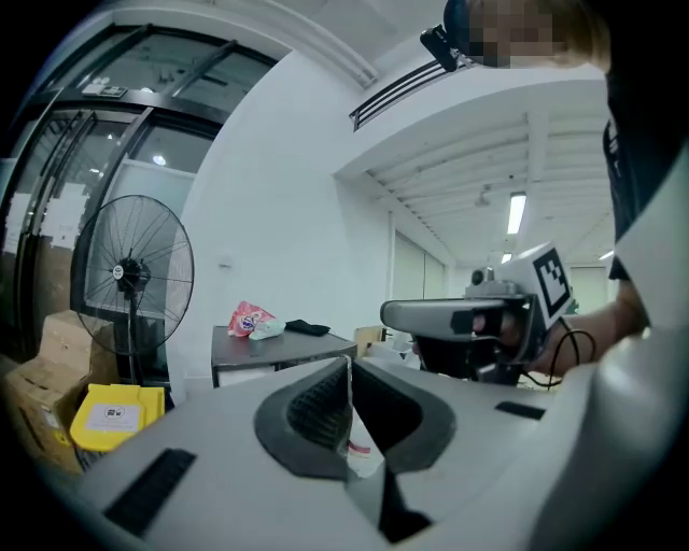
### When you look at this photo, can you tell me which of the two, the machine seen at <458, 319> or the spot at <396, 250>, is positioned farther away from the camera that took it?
spot at <396, 250>

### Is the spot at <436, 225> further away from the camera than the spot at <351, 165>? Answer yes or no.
Yes.

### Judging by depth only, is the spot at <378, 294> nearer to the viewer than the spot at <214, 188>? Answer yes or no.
No.

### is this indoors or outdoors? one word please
indoors

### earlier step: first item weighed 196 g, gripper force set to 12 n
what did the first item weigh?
the first item weighed 196 g.

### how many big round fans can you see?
just one

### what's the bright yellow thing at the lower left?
it's a yellow plastic lid or bin top with a white label on it.

